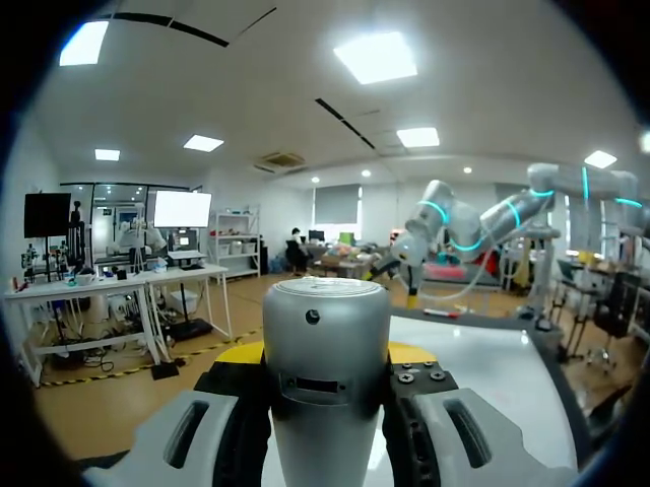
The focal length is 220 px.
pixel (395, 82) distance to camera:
5 feet
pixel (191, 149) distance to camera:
10 feet
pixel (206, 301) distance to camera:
7 feet
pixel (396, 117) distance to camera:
8 feet
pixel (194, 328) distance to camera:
6 feet
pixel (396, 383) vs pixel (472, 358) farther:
Pixel (472, 358)
